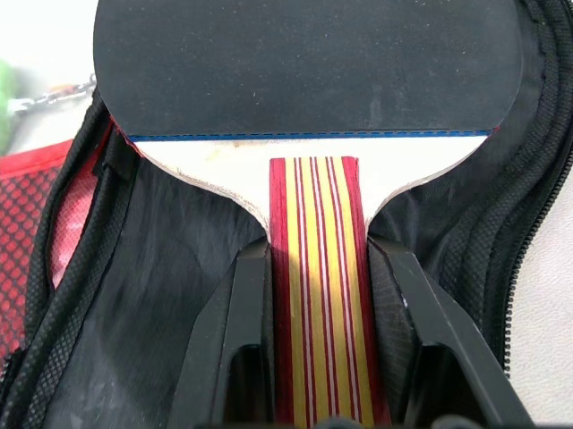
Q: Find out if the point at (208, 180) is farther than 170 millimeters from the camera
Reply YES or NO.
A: NO
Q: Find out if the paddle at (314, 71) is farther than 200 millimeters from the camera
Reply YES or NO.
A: NO
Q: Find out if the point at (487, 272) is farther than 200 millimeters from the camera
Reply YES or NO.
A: NO
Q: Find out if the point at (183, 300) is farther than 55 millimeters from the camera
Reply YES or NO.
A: YES
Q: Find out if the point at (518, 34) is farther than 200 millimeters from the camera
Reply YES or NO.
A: NO
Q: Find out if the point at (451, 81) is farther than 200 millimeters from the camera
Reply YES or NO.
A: NO
